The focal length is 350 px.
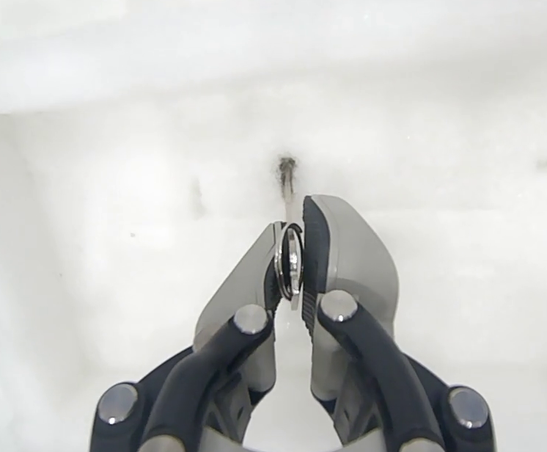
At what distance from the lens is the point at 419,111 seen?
0.416 feet

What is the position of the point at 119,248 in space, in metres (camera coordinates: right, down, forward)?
(-0.074, 0.011, 0.175)

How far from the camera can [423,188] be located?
0.13 m

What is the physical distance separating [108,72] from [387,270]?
13.7 centimetres

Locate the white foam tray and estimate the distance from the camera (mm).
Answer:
[363, 32], 118 mm

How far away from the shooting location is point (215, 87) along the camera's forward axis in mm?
136

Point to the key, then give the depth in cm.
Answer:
[290,259], 11.2 cm

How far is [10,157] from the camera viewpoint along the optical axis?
177 mm

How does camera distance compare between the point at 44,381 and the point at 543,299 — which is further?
the point at 44,381

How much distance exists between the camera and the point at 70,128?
166mm

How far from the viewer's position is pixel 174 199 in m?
0.15

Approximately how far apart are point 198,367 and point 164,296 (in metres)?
0.10

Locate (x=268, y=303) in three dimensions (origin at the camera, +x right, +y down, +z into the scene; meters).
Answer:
(-0.002, 0.022, 0.100)

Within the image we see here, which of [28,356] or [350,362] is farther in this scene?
[28,356]

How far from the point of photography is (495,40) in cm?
11.0

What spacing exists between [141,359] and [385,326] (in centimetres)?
15.7

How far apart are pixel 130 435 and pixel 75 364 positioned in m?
0.17

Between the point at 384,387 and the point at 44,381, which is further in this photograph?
the point at 44,381

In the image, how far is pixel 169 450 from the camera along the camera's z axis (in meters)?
0.06
